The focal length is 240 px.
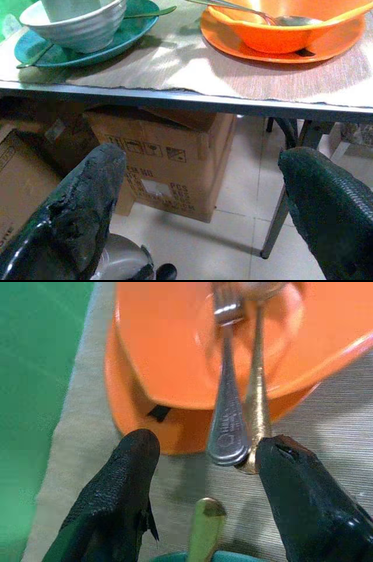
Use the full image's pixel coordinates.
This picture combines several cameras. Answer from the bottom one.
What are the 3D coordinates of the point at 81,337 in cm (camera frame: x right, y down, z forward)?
(-13.9, -11.1, 31.0)

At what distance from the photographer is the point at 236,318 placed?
0.188 meters

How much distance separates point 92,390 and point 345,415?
26.3 centimetres

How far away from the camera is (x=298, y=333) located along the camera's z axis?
0.172 metres

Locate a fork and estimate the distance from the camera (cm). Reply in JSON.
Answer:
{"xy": [226, 408], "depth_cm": 11.0}

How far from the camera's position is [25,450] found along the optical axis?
0.251m

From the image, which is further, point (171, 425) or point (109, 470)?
point (171, 425)

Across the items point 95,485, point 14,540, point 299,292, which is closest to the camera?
point 95,485

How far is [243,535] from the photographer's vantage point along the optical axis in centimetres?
18.4

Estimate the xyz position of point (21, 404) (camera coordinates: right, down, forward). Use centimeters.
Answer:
(-17.4, -1.9, 24.8)

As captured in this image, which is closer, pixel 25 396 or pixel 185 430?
pixel 185 430

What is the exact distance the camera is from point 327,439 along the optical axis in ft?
0.573

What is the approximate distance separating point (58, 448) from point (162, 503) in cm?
14.6

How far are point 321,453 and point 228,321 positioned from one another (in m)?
0.125

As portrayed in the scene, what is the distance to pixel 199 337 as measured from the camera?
0.213 metres

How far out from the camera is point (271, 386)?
125 mm

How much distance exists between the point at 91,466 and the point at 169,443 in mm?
123

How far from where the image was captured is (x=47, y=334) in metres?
0.272
